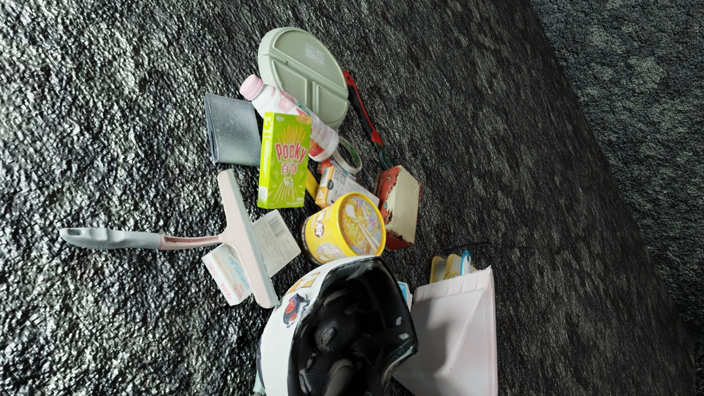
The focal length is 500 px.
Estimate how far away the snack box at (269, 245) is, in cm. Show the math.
Edge pixels: (216, 283), (291, 233)
True span ≈ 14.0 cm
Span in pixels = √((291 − 216)² + (283 − 233)²) = 90 px
Distance from the camera = focal length × true span / span in pixels = 500 × 14.0 / 90 = 77.8 cm
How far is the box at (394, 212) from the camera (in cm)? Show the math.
Edge pixels: (391, 167), (408, 246)
True span ≈ 17.0 cm
Span in pixels = √((408 − 391)² + (246 − 167)²) = 81 px
Distance from the camera = focal length × true span / span in pixels = 500 × 17.0 / 81 = 104.9 cm
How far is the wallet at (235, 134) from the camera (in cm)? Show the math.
Edge pixels: (228, 97), (238, 164)
True span ≈ 11.2 cm
Span in pixels = √((238 − 228)² + (164 − 97)²) = 68 px
Distance from the camera = focal length × true span / span in pixels = 500 × 11.2 / 68 = 82.4 cm
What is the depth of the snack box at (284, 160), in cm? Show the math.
Edge pixels: (286, 114), (278, 208)
True span ≈ 15.8 cm
Span in pixels = √((286 − 278)² + (208 − 114)²) = 94 px
Distance from the camera = focal length × true span / span in pixels = 500 × 15.8 / 94 = 84.0 cm
